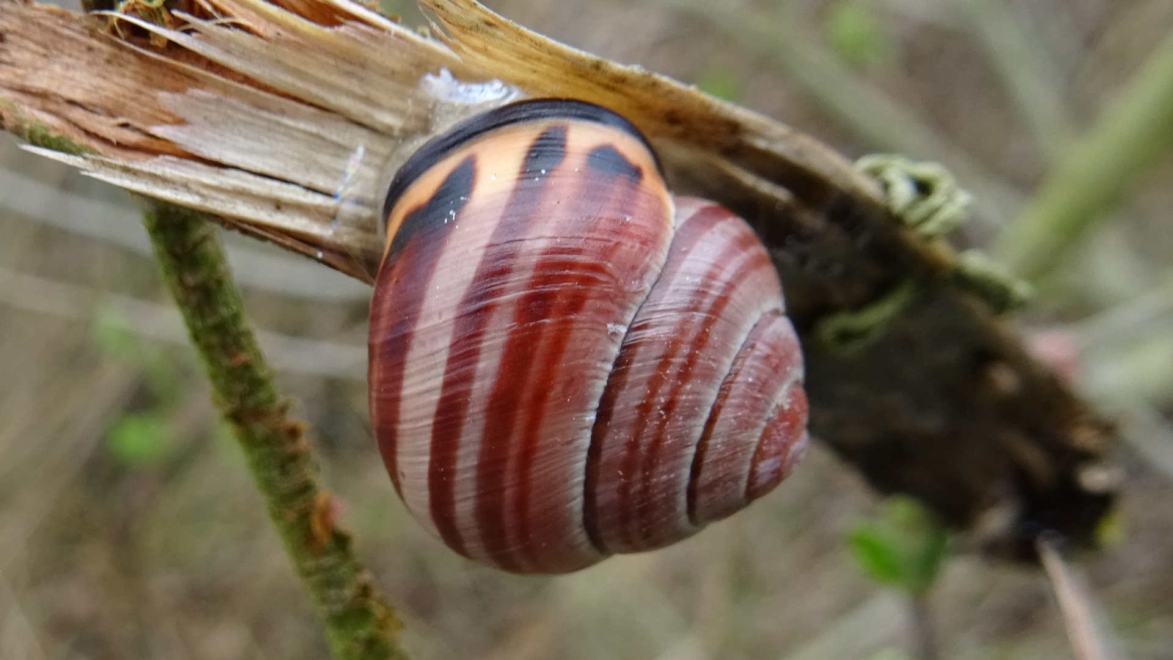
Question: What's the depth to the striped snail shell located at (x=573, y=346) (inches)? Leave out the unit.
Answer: 1.4

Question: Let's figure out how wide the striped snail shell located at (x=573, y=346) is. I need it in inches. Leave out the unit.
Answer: 0.7

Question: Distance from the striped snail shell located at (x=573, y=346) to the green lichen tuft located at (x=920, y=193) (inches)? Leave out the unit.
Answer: 0.9

